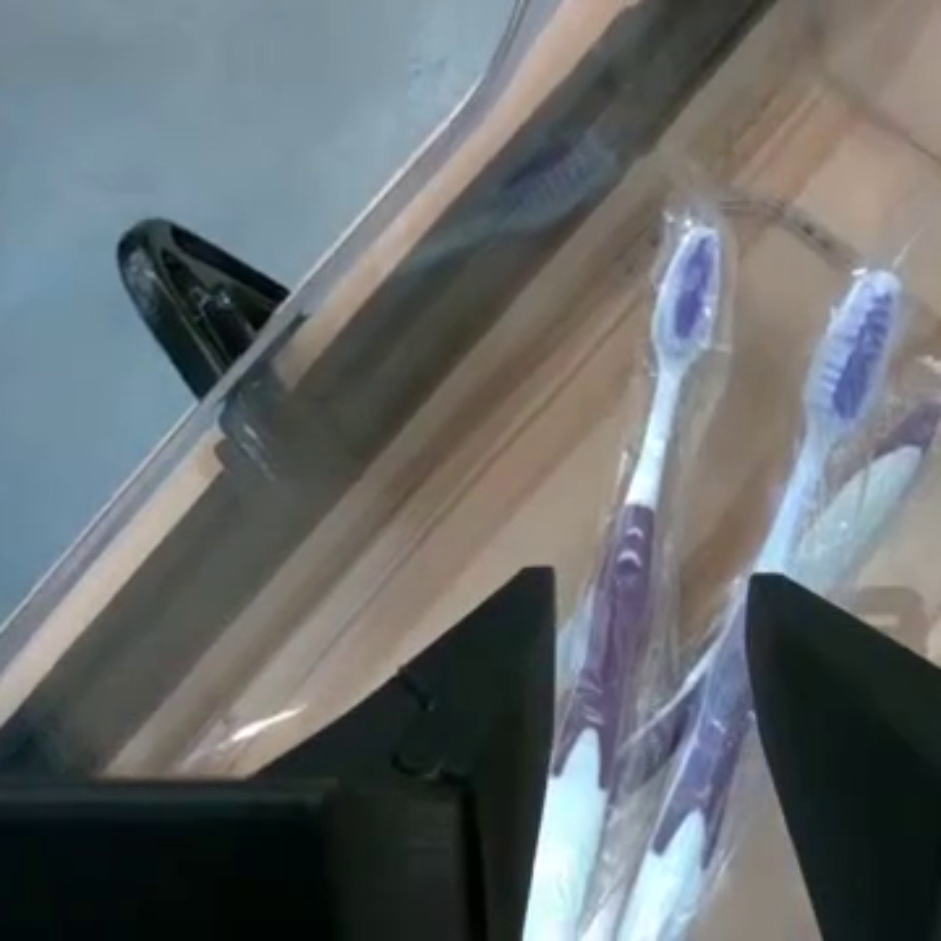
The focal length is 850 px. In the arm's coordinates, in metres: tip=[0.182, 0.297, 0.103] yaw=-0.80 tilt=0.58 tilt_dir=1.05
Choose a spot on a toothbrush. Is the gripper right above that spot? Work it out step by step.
Toothbrush: at (618, 605)
Where the gripper would land: (691, 637)
Gap right in the picture ≈ -0.015 m
Gap up in the picture ≈ 0.006 m
Picture right, in the arm's axes = (cos(yaw), sin(yaw)) = (cos(-0.80), sin(-0.80)) = (0.697, -0.717)
Picture up, in the arm's axes = (-sin(yaw), cos(yaw)) = (0.717, 0.697)
Move = gap right × picture right + gap up × picture up = -0.015 × (0.697, -0.717) + 0.006 × (0.717, 0.697) = (-0.006, 0.015) m
Goal = tip + move = (0.182, 0.297) + (-0.006, 0.015) = (0.176, 0.312) m
Distance to move = √((-0.006)² + 0.015²) = 0.016 m
Lined up (within 0.02 m)? 0.016 < 0.02, so yes
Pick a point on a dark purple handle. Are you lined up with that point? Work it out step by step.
Dark purple handle: at (602, 693)
Where the gripper would land: (691, 637)
Gap right in the picture ≈ -0.018 m
Gap up in the picture ≈ -0.012 m
Picture right, in the arm's axes = (cos(yaw), sin(yaw)) = (cos(-0.80), sin(-0.80)) = (0.697, -0.717)
Picture up, in the arm's axes = (-sin(yaw), cos(yaw)) = (0.717, 0.697)
Move = gap right × picture right + gap up × picture up = -0.018 × (0.697, -0.717) + (-0.012) × (0.717, 0.697) = (-0.021, 0.005) m
Goal = tip + move = (0.182, 0.297) + (-0.021, 0.005) = (0.161, 0.302) m
Distance to move = √((-0.021)² + 0.005²) = 0.022 m
Lined up (within 0.02 m)? 0.022 ≥ 0.02, so no
